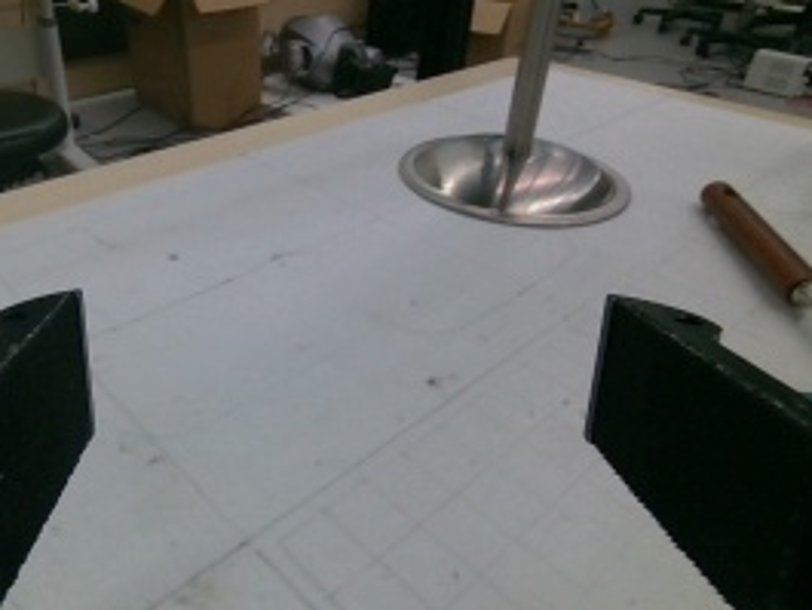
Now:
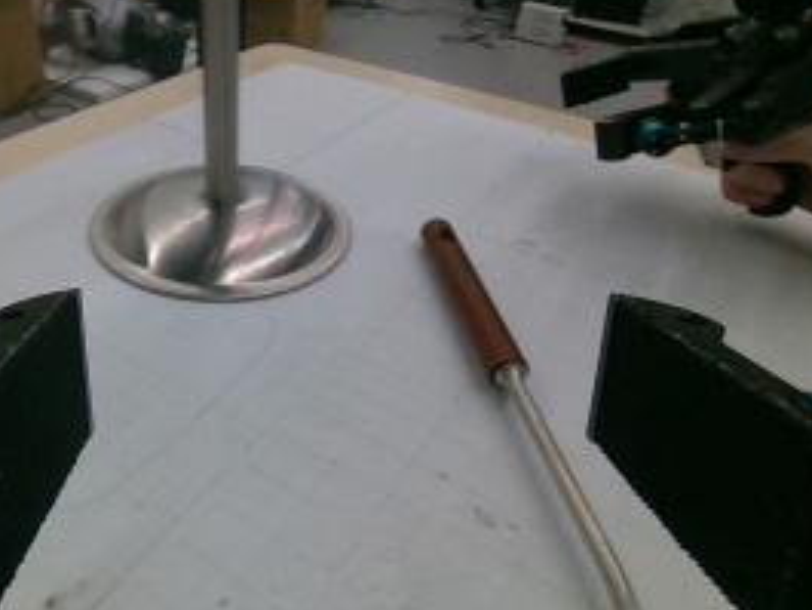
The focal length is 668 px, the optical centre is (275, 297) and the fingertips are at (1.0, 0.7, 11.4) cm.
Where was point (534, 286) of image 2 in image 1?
out of view
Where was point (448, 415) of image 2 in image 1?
[745, 321]
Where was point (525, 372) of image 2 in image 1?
out of view
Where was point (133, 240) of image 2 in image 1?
[432, 178]
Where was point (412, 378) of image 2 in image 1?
[704, 293]
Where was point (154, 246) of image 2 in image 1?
[448, 184]
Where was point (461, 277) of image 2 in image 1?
[749, 223]
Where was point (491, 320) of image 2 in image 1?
[785, 252]
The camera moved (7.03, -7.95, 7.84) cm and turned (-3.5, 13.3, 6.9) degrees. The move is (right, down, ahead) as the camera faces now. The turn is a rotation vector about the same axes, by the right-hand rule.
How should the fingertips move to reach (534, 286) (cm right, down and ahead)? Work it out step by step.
In image 1: out of view, so can't triangulate
Estimated depth ≈ 35.1 cm
Right of the camera = (x - centre x) * depth / focal length = (534 - 275) * 35.1 / 668 = 13.6 cm
Down from the camera = (y - centre y) * depth / focal length = (286 - 297) * 35.1 / 668 = -0.6 cm
From the fingertips = (right, down, depth) - fingertips = (13.6, -0.6, 35.1) - (1.0, 0.7, 11.4) = (12.6, -1.3, 23.7) cm
Would the fingertips close on that exact spot? no
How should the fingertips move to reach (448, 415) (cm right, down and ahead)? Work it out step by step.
In image 1: (745, 321)
Lens distortion: small
With the camera's turn undone = (745, 321) rotated by (3.5, -13.3, -6.9) degrees = (541, 238)
Disparity in y = 238 - 415 = -177 px
Pixels from centre = 238 - 297 = -59 px
Depth = (focal length * move down - pixels from centre * move ahead) / disparity = (668 * (-7.95) - (-59) * 7.84) / (-177) = (-5310.6 - (-462.56)) / (-177) = -4848.04 / (-177) = 27.4 cm
Right of the camera = (x - centre x) * depth / focal length = (448 - 275) * 27.4 / 668 = 7.1 cm
Down from the camera = (y - centre y) * depth / focal length = (415 - 297) * 27.4 / 668 = 4.8 cm
From the fingertips = (right, down, depth) - fingertips = (7.1, 4.8, 27.4) - (1.0, 0.7, 11.4) = (6.1, 4.1, 16.0) cm
Would the fingertips close on that exact spot? no
